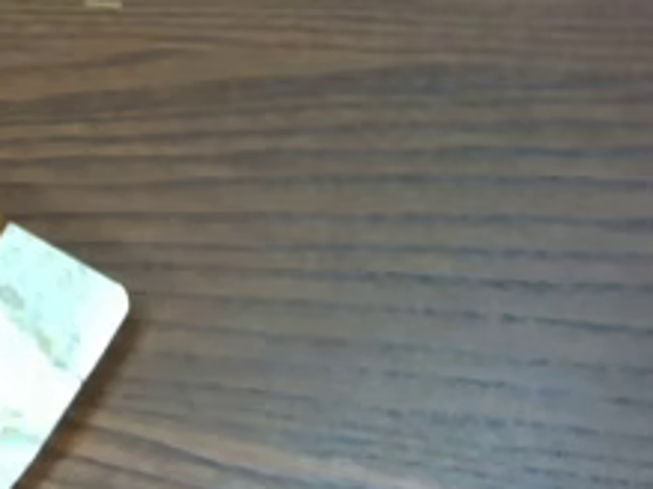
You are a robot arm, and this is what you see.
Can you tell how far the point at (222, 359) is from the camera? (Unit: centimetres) 27.5 cm
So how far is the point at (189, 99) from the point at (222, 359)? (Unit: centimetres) 8.5 cm
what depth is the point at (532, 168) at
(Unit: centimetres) 28.9 cm
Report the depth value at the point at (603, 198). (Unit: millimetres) 285 mm
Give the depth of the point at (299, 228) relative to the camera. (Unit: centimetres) 28.8 cm
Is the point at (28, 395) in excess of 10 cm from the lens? yes
